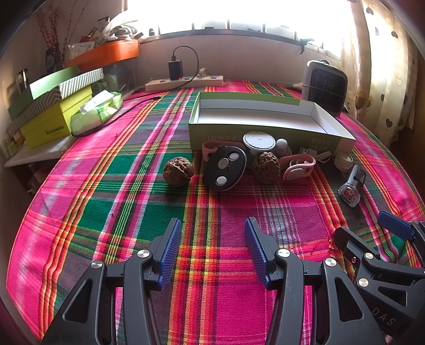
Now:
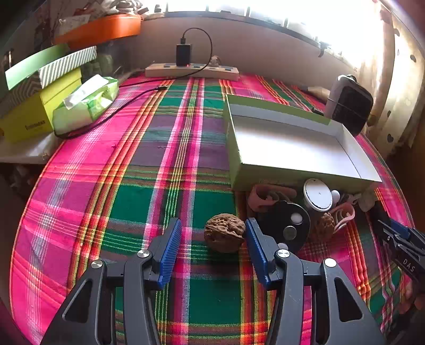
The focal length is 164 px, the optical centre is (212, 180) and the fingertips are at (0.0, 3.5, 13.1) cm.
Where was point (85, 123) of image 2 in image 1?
[96, 124]
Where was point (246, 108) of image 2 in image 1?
[218, 101]
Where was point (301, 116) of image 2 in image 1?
[271, 101]
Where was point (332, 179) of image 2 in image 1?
[284, 134]
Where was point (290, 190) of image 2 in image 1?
[236, 143]
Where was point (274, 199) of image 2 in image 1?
[219, 147]
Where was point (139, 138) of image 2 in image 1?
[134, 129]
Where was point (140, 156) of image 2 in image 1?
[133, 139]
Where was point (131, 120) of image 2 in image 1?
[130, 120]
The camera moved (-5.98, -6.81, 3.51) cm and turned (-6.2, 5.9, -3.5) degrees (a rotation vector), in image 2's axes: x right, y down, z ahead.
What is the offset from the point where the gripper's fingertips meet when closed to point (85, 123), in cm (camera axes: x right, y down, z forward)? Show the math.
Same point in image 1: (96, 124)
Lens distortion: too large to triangulate
Depth ≈ 18.8 cm
Right of the camera ≈ -19.9 cm
Down from the camera ≈ -9.0 cm
From the fingertips = (right, down, depth) − fingertips = (-19.9, -9.0, 18.8) − (0.0, 3.5, 13.1) = (-19.9, -12.5, 5.7) cm
Between the fingers? no
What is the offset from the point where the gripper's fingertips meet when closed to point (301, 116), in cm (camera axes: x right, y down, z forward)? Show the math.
Same point in image 1: (271, 101)
Lens distortion: too large to triangulate
Depth ≈ 23.3 cm
Right of the camera ≈ 15.1 cm
Down from the camera ≈ -10.9 cm
From the fingertips = (right, down, depth) − fingertips = (15.1, -10.9, 23.3) − (0.0, 3.5, 13.1) = (15.1, -14.4, 10.2) cm
Between the fingers? no
